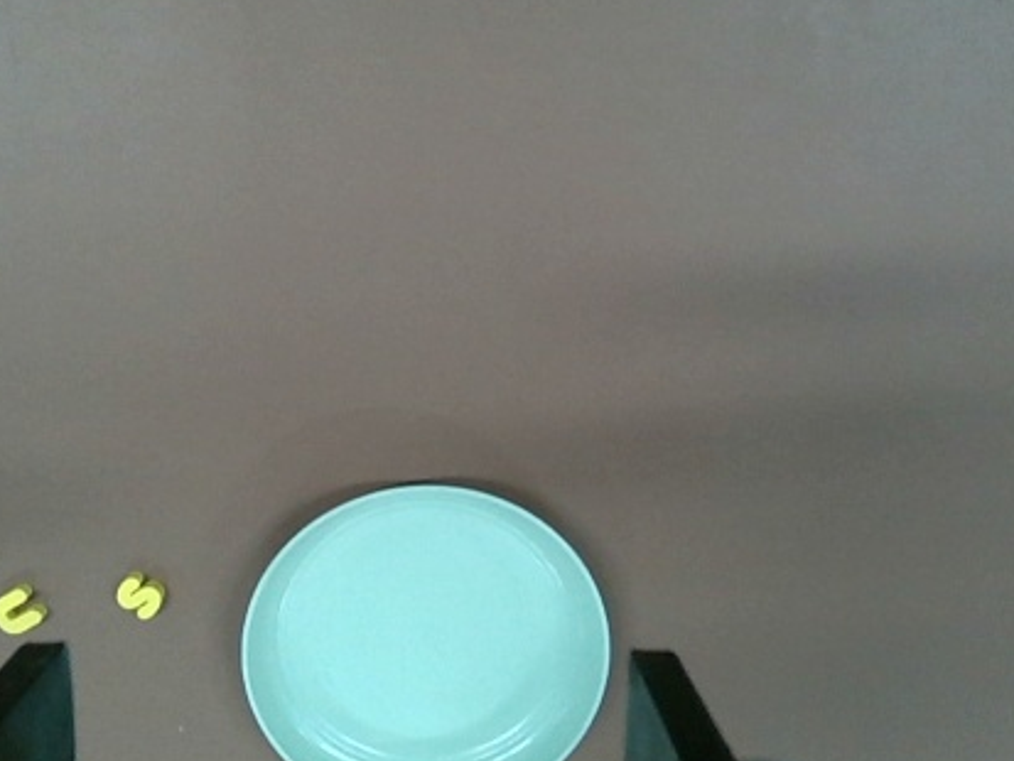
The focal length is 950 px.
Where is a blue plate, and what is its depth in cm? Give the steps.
Position in the image: (428, 639)
Opposite edges: (241, 650), (607, 650)
Size in the image = 607 - 241 = 366 px
True size ≈ 19.7 cm
Distance = focal length · true size / size in the image = 950 · 19.7 / 366 = 51.1 cm
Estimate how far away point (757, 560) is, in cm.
52.4
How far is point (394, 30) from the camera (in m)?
0.465
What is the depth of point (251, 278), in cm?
48.9
